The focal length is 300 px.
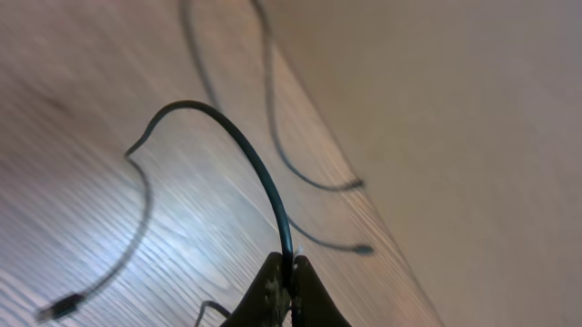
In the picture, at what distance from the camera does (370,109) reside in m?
0.387

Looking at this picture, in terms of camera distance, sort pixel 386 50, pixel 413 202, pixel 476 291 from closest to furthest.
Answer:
pixel 386 50
pixel 413 202
pixel 476 291

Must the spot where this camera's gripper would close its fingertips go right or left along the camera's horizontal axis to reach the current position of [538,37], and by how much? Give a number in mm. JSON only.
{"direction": "right", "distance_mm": 194}

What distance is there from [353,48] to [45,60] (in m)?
0.310

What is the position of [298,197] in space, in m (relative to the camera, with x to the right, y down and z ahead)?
(0.010, 0.048, 0.426)

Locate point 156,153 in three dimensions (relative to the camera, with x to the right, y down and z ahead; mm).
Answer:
(-147, -11, 320)

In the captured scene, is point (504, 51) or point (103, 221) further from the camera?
point (103, 221)

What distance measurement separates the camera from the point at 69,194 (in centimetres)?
27.6

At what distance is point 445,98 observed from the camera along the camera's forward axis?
1.014 ft

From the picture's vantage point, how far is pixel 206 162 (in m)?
0.352

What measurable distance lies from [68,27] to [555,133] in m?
0.460

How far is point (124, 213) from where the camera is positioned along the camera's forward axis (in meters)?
0.301

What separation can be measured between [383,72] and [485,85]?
0.344ft

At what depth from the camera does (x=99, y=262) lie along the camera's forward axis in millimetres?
288

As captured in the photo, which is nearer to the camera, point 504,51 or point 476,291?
point 504,51

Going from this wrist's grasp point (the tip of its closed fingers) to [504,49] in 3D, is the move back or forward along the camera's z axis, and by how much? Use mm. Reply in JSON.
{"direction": "forward", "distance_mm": 153}

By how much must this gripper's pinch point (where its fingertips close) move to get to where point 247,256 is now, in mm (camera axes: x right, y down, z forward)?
(-56, 85, 285)

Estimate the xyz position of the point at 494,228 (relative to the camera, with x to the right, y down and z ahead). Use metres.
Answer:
(0.259, 0.082, 0.375)

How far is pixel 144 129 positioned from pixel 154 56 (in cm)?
8.1

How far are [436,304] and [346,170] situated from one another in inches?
14.40

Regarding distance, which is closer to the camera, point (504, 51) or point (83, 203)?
point (504, 51)

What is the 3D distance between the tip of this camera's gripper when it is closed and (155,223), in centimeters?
26.9

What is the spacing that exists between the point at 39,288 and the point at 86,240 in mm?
52

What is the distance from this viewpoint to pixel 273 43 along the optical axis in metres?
0.406

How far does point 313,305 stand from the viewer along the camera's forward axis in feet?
0.202

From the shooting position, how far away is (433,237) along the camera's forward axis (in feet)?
1.541

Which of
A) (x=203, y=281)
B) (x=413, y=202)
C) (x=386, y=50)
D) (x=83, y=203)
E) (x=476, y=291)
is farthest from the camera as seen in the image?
(x=476, y=291)
